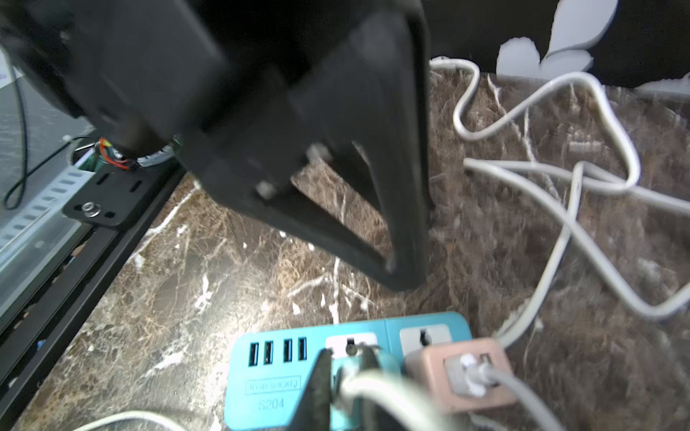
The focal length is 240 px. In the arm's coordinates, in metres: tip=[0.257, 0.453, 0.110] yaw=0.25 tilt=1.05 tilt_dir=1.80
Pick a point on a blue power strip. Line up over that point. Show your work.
Blue power strip: at (271, 358)
Spot straight below the gripper: (343, 359)
Gap right in the image ≈ -0.044 m
Gap up in the image ≈ 0.007 m
Image right, in the arm's axes = (cos(yaw), sin(yaw)) = (cos(0.25), sin(0.25)) = (0.969, 0.247)
Image up, in the arm's axes = (-sin(yaw), cos(yaw)) = (-0.247, 0.969)
Move = gap right · image right + gap up · image up = -0.044 · (0.969, 0.247) + 0.007 · (-0.247, 0.969) = (-0.044, -0.004) m
Goal = tip + move = (0.257, 0.453) + (-0.044, -0.004) = (0.213, 0.449) m
Distance to move = √((-0.044)² + (-0.004)²) = 0.044 m
Lined up already (within 0.02 m)? 0.044 ≥ 0.02, so no
